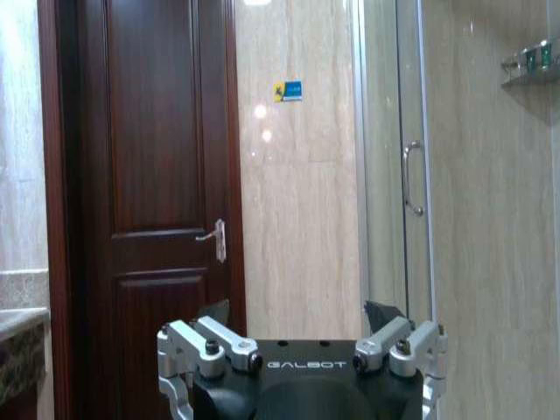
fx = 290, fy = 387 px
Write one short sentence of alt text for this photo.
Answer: A robot gripper faces a beige bathroom wall between a dark wooden door and a glass shower door.
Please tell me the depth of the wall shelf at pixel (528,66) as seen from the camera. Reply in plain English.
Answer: The wall shelf at pixel (528,66) sits about 1.21 m away.
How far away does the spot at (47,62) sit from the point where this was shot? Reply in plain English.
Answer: Approximately 1.17 m.
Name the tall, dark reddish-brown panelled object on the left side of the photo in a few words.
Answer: a wooden door
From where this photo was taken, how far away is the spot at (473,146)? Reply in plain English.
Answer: Maybe 1.26 m.
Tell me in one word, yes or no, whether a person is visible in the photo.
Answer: No
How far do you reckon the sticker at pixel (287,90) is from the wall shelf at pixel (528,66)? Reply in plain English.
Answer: About 1.03 m.
